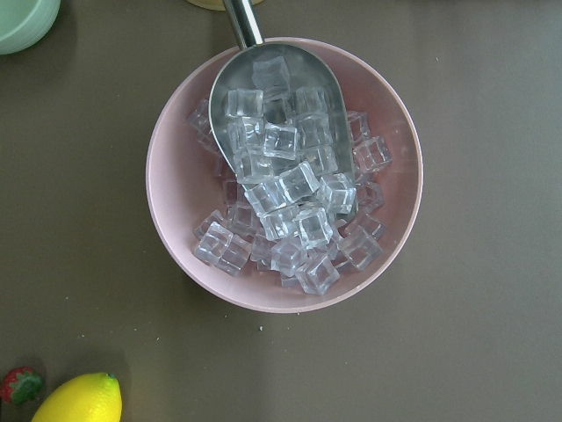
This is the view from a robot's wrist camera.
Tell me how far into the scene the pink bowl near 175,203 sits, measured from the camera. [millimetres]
324 mm, roughly.

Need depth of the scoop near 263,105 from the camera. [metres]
Around 0.305 m.

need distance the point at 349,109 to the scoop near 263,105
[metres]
~0.080 m

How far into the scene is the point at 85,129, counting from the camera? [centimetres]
I'd estimate 40.3 cm.

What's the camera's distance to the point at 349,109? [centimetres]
That's 34.1 cm.

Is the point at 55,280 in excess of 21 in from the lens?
Nope.

